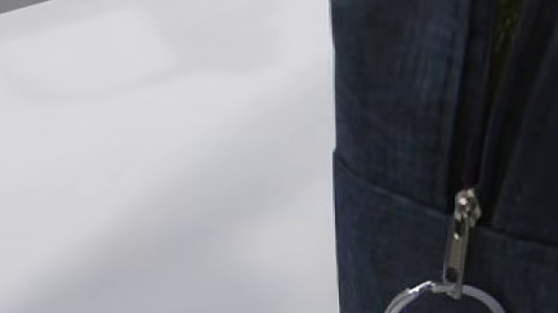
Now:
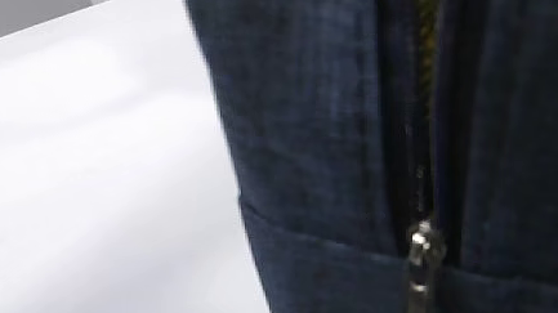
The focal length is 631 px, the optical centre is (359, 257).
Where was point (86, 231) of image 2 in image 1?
[139, 187]
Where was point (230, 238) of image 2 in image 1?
[270, 203]
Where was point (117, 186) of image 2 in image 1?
[164, 149]
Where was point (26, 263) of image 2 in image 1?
[86, 211]
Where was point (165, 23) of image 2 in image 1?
[198, 1]
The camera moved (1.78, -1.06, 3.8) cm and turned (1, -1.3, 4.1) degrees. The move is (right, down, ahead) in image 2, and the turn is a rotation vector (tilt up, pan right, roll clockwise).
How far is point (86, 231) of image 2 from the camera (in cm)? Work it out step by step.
Same point in image 1: (139, 187)
Lens distortion: small
Corrected for the turn = (139, 187) rotated by (-1, 1.3, -4.1) degrees = (151, 214)
Parallax in x = 151 − 86 = 65 px
Pixels from centre = 151 − 359 = -208 px
Depth = (focal length × move right − pixels from centre × move ahead) ÷ parallax = (631 × 1.78 − (-208) × 3.8) ÷ 65 = (1123.18 − (-790.4)) ÷ 65 = 1913.58 ÷ 65 = 29.4 cm
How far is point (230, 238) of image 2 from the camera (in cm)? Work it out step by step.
Same point in image 1: (270, 203)
Lens distortion: small
Corrected for the turn = (270, 203) rotated by (-1, 1.3, -4.1) degrees = (281, 220)
Parallax in x = 281 − 230 = 51 px
Pixels from centre = 281 − 359 = -78 px
Depth = (focal length × move right − pixels from centre × move ahead) ÷ parallax = (631 × 1.78 − (-78) × 3.8) ÷ 51 = (1123.18 − (-296.4)) ÷ 51 = 1419.58 ÷ 51 = 27.8 cm
